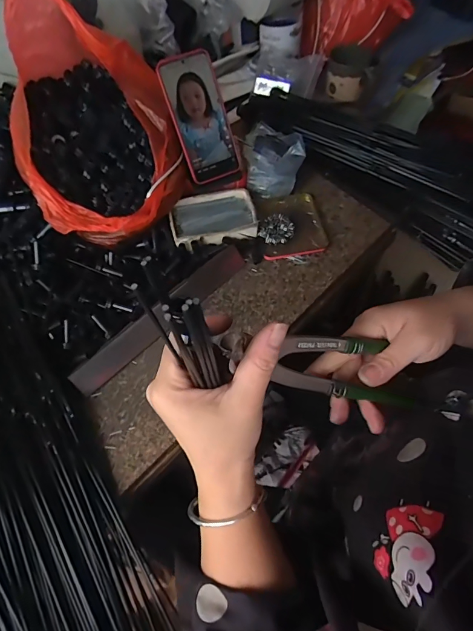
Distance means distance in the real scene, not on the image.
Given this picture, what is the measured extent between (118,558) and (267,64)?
866 mm

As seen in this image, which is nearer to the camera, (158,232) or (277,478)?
(158,232)

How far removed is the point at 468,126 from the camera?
4.259ft

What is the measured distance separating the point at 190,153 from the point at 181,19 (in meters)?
0.381

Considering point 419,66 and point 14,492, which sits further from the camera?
point 419,66

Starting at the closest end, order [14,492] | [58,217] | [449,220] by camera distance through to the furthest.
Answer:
[14,492], [58,217], [449,220]

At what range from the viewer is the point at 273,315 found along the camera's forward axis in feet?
1.695

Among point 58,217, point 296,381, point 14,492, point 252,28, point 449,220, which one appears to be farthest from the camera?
point 252,28

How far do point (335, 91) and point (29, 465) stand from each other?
0.859m

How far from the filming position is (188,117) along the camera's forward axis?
0.532m

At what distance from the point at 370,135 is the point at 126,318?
19.06 inches

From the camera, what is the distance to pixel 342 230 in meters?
0.586

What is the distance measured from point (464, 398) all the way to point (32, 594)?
42.2cm

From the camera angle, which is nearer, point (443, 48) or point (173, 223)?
point (173, 223)

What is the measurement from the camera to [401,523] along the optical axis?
0.228m

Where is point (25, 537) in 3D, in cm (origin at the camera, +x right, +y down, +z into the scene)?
(-21.0, 22.1, 37.1)

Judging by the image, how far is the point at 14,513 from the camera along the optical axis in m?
0.380

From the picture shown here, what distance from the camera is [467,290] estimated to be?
325mm

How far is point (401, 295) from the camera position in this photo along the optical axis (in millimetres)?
1399

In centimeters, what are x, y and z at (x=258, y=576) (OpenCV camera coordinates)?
(1.5, 17.3, 24.7)

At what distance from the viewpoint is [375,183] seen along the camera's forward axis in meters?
0.597

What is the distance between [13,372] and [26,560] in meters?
0.204

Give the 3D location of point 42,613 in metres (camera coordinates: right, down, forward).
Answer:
(-0.179, 0.275, 0.345)
